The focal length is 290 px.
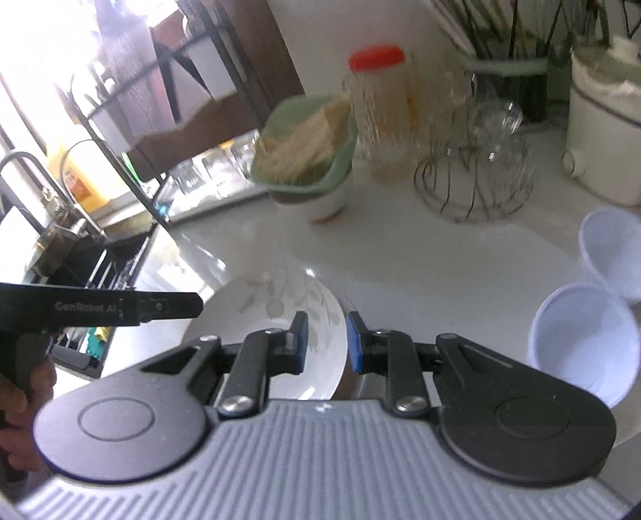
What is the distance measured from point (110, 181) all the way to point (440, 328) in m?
0.946

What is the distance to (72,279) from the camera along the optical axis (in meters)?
0.752

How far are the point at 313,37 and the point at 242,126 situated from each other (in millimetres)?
201

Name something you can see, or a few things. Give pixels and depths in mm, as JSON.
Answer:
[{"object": "sink", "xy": [80, 256], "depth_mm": 723}]

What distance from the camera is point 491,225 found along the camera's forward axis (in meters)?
0.316

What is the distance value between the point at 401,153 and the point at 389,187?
2.08 inches

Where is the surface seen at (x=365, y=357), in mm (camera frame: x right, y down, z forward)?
(13, 36, 90)

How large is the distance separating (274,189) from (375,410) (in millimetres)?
323

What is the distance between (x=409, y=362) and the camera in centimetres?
7.3

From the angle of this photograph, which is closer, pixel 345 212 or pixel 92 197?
pixel 345 212

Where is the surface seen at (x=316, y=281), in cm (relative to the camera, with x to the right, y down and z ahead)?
(-0.7, 3.5, 28.6)

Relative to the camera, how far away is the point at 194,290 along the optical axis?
40.7 cm

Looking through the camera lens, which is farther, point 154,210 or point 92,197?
point 92,197

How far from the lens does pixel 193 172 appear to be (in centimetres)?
53.5

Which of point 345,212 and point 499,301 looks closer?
point 499,301

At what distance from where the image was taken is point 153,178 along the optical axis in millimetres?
534

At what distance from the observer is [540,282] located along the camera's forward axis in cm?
24.9

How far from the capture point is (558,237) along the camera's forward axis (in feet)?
0.888
